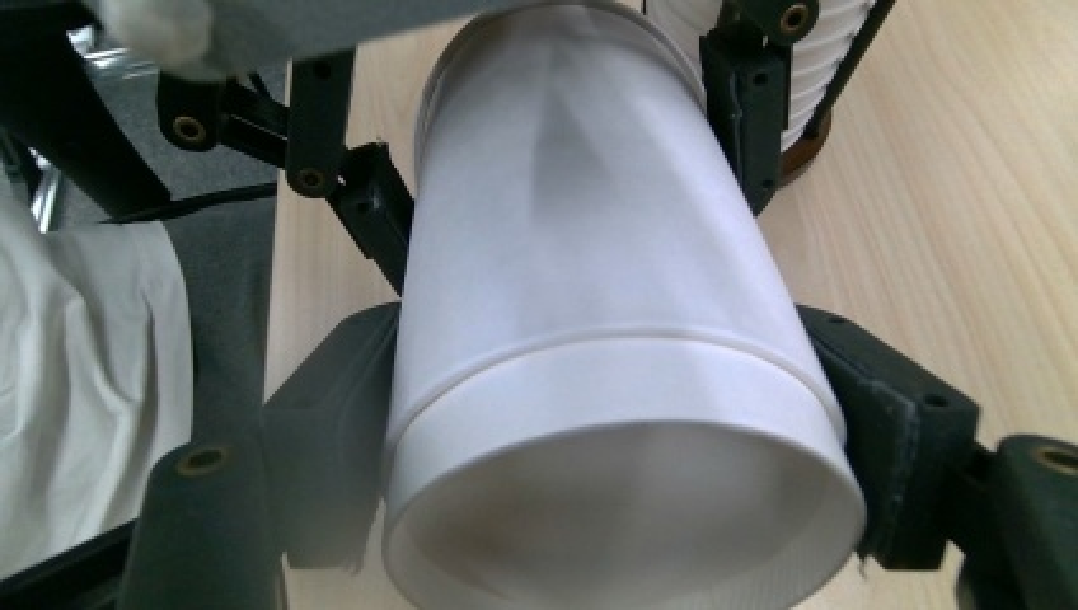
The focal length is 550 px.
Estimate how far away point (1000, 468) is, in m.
0.063
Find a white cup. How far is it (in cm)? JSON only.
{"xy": [619, 468], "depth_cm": 6.7}
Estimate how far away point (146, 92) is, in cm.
126.0
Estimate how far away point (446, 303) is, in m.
0.074
